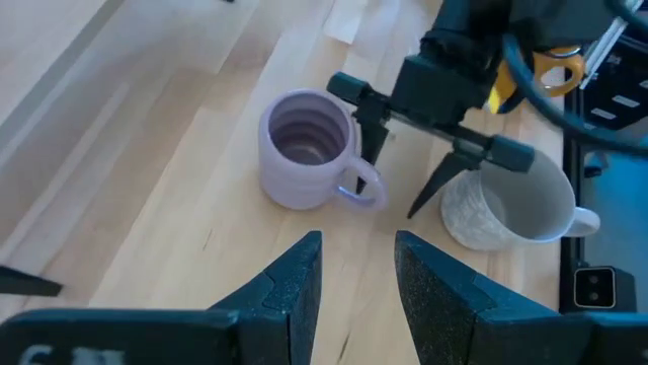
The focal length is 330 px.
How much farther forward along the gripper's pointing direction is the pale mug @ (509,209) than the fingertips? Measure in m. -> 0.264
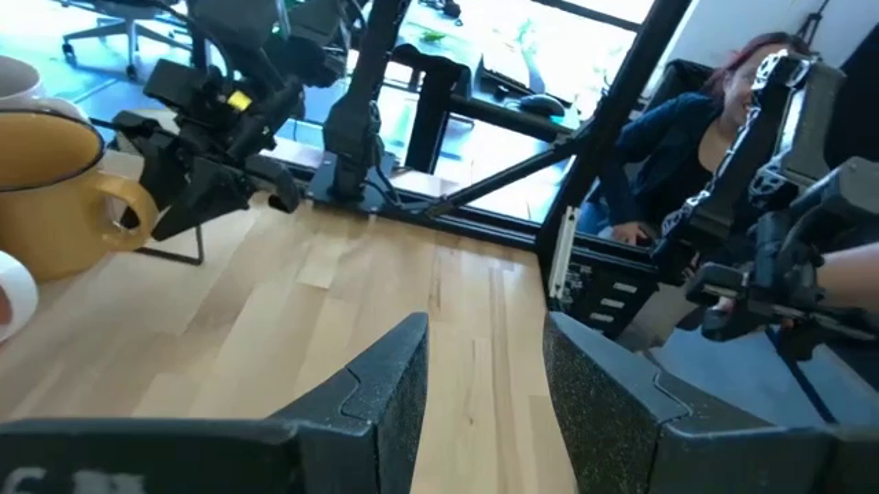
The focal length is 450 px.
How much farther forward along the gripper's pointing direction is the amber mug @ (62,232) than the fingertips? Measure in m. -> 0.224
